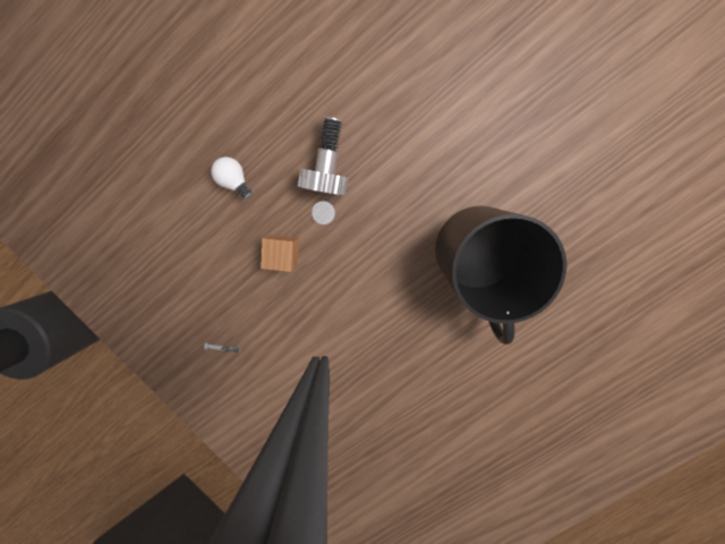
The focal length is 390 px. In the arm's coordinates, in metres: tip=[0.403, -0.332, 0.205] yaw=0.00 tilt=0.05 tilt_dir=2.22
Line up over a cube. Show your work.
Cube: pixel (280, 253)
Where the gripper would land: (358, 254)
Offset right in the picture ≈ -0.077 m
Offset up in the picture ≈ 0.009 m
Picture right, in the arm's axes = (cos(yaw), sin(yaw)) = (cos(0.00), sin(0.00)) = (1.000, 0.000)
Picture up, in the arm's axes = (-sin(yaw), cos(yaw)) = (0.000, 1.000)
Move = offset right × picture right + offset up × picture up = -0.077 × (1.000, 0.000) + 0.009 × (0.000, 1.000) = (-0.077, 0.009) m
Goal = tip + move = (0.403, -0.332) + (-0.077, 0.009) = (0.326, -0.323) m
Distance to move = √((-0.077)² + 0.009²) = 0.078 m
Lined up already (within 0.02 m)? 0.078 ≥ 0.02, so no
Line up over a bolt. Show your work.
Bolt: pixel (325, 162)
Where the gripper would land: (358, 254)
Offset right in the picture ≈ -0.026 m
Offset up in the picture ≈ 0.097 m
Picture right, in the arm's axes = (cos(yaw), sin(yaw)) = (cos(0.00), sin(0.00)) = (1.000, 0.000)
Picture up, in the arm's axes = (-sin(yaw), cos(yaw)) = (0.000, 1.000)
Move = offset right × picture right + offset up × picture up = -0.026 × (1.000, 0.000) + 0.097 × (0.000, 1.000) = (-0.026, 0.097) m
Goal = tip + move = (0.403, -0.332) + (-0.026, 0.097) = (0.377, -0.235) m
Distance to move = √((-0.026)² + 0.097²) = 0.100 m
Lined up already (within 0.02 m)? 0.100 ≥ 0.02, so no
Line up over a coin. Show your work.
Coin: pixel (323, 212)
Where the gripper would land: (358, 254)
Offset right in the picture ≈ -0.035 m
Offset up in the picture ≈ 0.047 m
Picture right, in the arm's axes = (cos(yaw), sin(yaw)) = (cos(0.00), sin(0.00)) = (1.000, 0.000)
Picture up, in the arm's axes = (-sin(yaw), cos(yaw)) = (0.000, 1.000)
Move = offset right × picture right + offset up × picture up = -0.035 × (1.000, 0.000) + 0.047 × (0.000, 1.000) = (-0.035, 0.047) m
Goal = tip + move = (0.403, -0.332) + (-0.035, 0.047) = (0.368, -0.285) m
Distance to move = √((-0.035)² + 0.047²) = 0.059 m
Lined up already (within 0.02 m)? 0.059 ≥ 0.02, so no
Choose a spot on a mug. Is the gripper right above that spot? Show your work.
Mug: pixel (501, 265)
Where the gripper would land: (358, 254)
Offset right in the picture ≈ 0.154 m
Offset up in the picture ≈ -0.014 m
Picture right, in the arm's axes = (cos(yaw), sin(yaw)) = (cos(0.00), sin(0.00)) = (1.000, 0.000)
Picture up, in the arm's axes = (-sin(yaw), cos(yaw)) = (0.000, 1.000)
Move = offset right × picture right + offset up × picture up = 0.154 × (1.000, 0.000) + (-0.014) × (0.000, 1.000) = (0.154, -0.014) m
Goal = tip + move = (0.403, -0.332) + (0.154, -0.014) = (0.557, -0.346) m
Distance to move = √(0.154² + (-0.014)²) = 0.155 m
Lined up (within 0.02 m)? 0.155 ≥ 0.02, so no
